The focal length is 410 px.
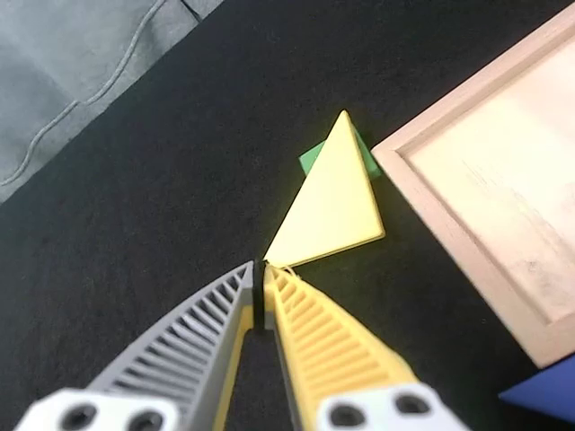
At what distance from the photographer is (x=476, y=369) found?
0.483ft

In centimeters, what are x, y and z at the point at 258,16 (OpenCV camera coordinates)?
(-1.6, -15.7, 33.0)

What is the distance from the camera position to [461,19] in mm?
222

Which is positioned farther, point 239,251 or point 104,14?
point 104,14

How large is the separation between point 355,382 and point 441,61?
188 millimetres

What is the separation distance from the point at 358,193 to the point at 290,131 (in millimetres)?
76

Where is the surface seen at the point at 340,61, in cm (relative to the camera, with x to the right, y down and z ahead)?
(3.9, -9.4, 25.7)

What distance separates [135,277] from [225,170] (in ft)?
0.302

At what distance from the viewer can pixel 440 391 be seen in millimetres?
150

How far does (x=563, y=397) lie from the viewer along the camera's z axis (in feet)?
0.425

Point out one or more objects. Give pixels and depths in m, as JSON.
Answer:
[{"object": "yellow triangle", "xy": [332, 202], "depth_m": 0.203}]

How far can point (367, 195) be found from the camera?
0.639ft

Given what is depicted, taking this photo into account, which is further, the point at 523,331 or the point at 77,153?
the point at 77,153

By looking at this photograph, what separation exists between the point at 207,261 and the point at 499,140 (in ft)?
0.534

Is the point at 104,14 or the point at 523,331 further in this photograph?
the point at 104,14

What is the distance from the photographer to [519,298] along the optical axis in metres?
0.149

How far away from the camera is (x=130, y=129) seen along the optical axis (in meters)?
0.359

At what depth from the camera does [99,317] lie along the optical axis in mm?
268
